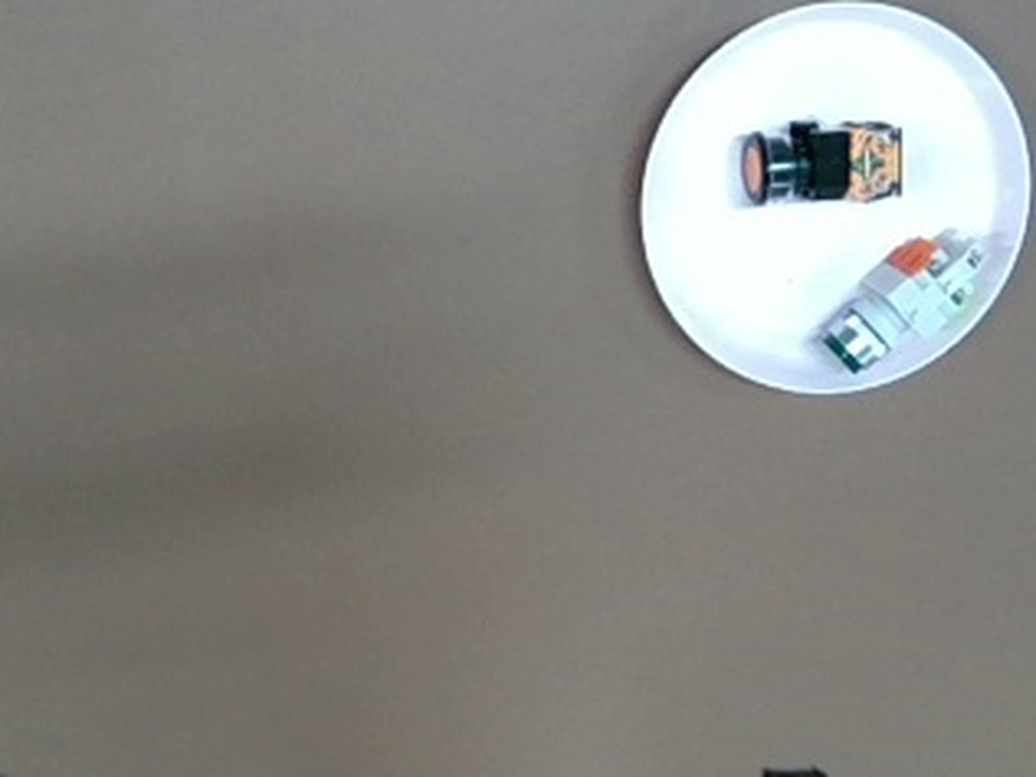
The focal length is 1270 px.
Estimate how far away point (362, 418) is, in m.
0.628
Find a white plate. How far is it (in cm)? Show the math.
Pixel: (749, 273)
Opposite edges: (834, 4), (834, 391)
Apparent size = 391 - 4 = 387 px
Physical size ≈ 18.2 cm
Depth = focal length × physical size / apparent size = 1270 × 18.2 / 387 = 59.7 cm
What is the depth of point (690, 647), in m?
0.664
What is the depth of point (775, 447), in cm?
64.0
